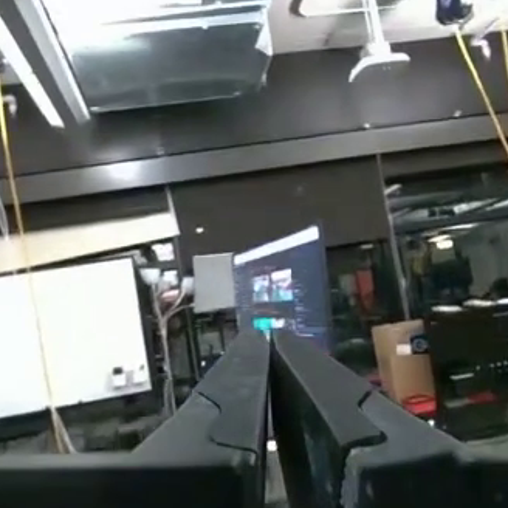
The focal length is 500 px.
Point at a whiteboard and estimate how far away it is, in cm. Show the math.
Position in the image: (90, 322)
Opposite edges: (36, 272), (56, 407)
Size in pixels = sqrt((56 - 36)^2 + (407 - 272)^2) = 136 px
True size: about 88.4 cm
Depth = focal length * true size / size in pixels = 500 * 88.4 / 136 = 325.0 cm
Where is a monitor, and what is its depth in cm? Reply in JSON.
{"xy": [281, 270], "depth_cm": 124.1}
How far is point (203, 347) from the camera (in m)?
3.630
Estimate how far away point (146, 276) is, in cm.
361.0
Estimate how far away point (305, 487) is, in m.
0.077
